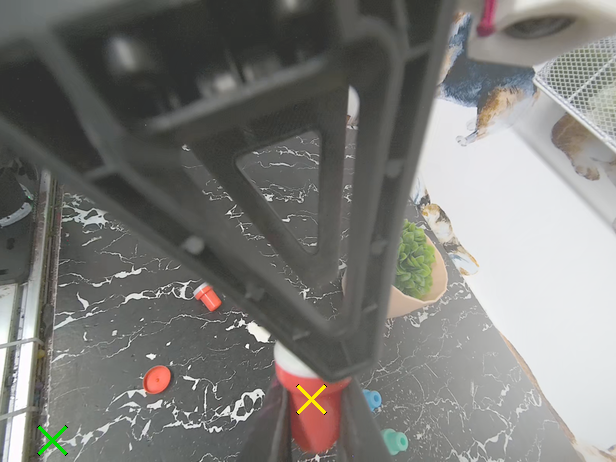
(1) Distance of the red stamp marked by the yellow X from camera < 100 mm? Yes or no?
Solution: yes
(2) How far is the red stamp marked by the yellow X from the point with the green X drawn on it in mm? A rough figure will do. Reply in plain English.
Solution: The red stamp marked by the yellow X and the point with the green X drawn on it are 323 mm apart.
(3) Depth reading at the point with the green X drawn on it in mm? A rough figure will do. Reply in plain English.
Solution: The point with the green X drawn on it has a depth from the camera of 247 mm.
